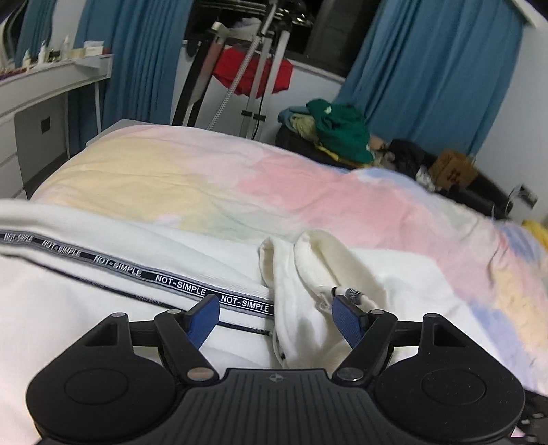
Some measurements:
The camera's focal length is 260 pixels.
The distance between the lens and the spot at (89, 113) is 1284 mm.
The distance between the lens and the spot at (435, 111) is 1545 mm.
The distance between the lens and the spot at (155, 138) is 388 mm.
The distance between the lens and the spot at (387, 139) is 1717 mm.
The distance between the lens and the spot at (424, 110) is 1547 mm.
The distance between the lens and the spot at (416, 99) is 1512 mm.
